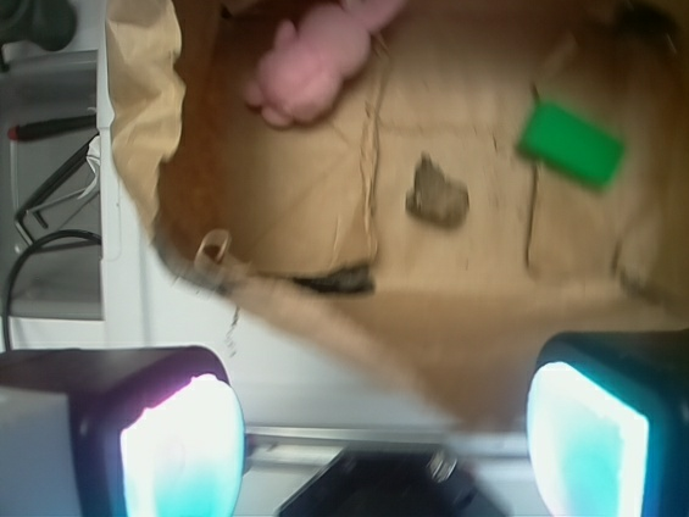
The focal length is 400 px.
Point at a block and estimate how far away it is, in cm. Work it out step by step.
Position in the image: (570, 144)
Opposite edges: (525, 122), (617, 167)
Size in the image = √((617 - 525)² + (167 - 122)²) = 102 px
Physical size ≈ 6.8 cm
Depth = focal length × physical size / size in the image = 400 × 6.8 / 102 = 26.7 cm
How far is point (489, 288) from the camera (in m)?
0.264
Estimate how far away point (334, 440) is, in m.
0.254
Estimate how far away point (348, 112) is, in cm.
27.0
